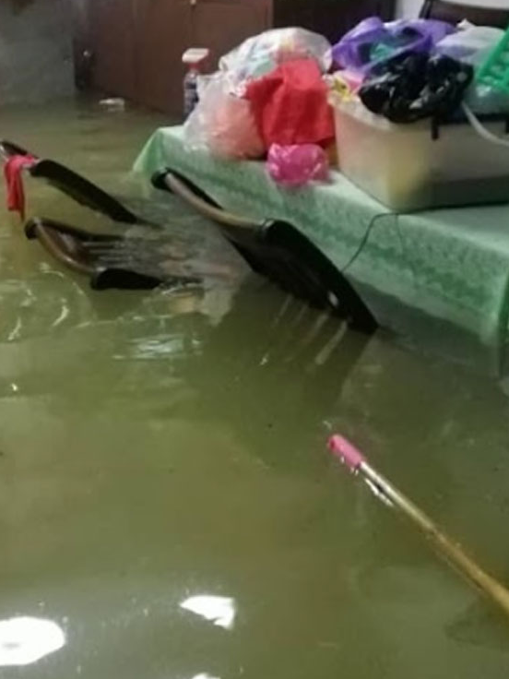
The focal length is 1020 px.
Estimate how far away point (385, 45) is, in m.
2.451
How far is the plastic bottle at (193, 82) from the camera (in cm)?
359.4
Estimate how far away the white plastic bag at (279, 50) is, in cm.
271.3
